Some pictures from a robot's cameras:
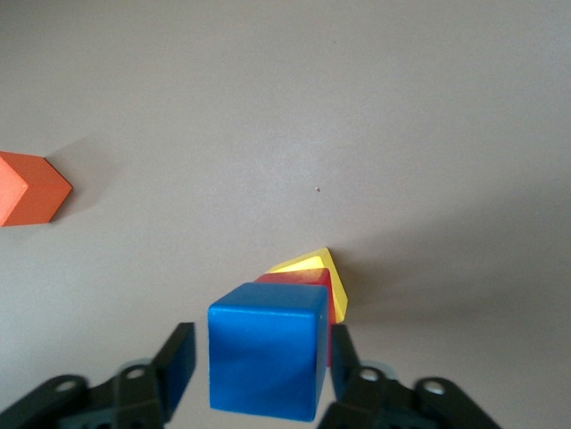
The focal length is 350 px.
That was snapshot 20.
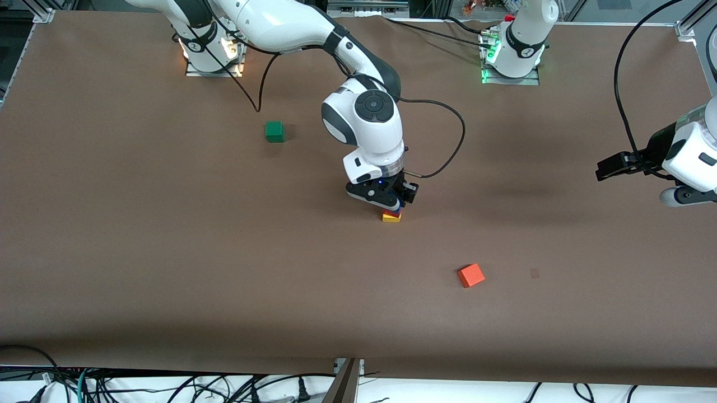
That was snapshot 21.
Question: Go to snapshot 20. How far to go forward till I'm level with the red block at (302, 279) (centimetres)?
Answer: 5.2 cm

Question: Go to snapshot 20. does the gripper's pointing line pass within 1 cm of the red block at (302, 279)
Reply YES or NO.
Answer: NO

